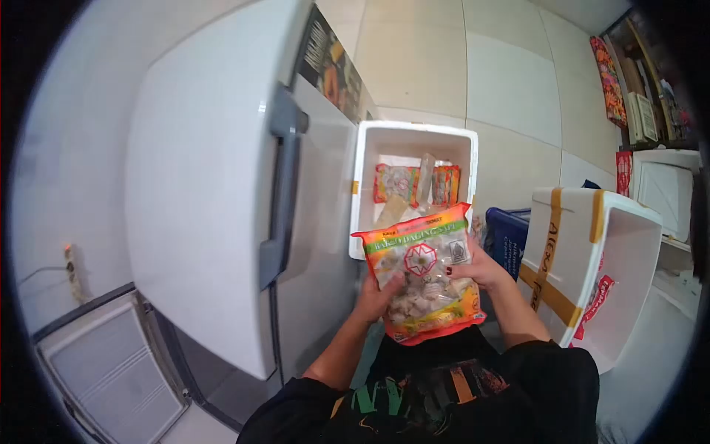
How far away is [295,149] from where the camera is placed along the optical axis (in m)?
0.31

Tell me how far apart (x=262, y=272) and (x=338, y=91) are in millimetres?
481

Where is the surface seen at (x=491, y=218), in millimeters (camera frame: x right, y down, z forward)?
(635, -36, 975)

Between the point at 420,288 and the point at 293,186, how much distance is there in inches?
9.87

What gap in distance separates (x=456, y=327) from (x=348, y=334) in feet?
0.59

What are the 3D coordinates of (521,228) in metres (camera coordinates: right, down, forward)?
(0.601, 0.008, 0.694)

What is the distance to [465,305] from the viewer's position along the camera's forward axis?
32.1 centimetres

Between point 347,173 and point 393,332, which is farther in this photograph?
point 347,173

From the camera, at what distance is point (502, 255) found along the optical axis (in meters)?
0.84

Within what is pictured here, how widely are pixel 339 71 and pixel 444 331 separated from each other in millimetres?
640

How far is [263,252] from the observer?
34.1 cm

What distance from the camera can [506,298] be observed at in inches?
12.19

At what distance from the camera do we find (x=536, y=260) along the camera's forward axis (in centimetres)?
48.2

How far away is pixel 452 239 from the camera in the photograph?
1.051 feet

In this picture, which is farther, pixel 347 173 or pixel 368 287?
pixel 347 173

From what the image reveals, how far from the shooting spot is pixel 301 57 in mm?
327

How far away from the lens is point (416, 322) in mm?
344

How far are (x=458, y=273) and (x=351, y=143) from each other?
61.4 centimetres

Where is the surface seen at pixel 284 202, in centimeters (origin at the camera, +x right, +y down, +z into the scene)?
(-11.1, -3.4, 32.2)

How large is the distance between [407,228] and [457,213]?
3.16 inches
